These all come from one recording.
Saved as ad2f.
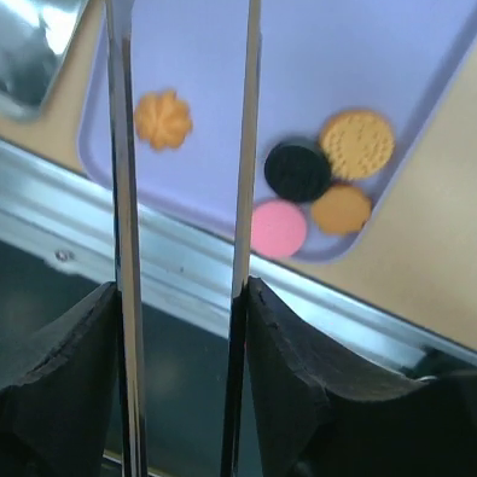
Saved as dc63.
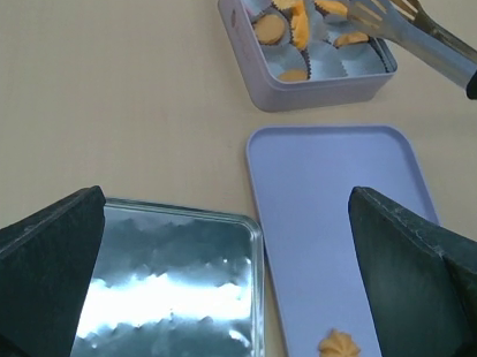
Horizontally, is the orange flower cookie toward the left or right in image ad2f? left
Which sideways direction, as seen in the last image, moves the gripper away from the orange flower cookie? left
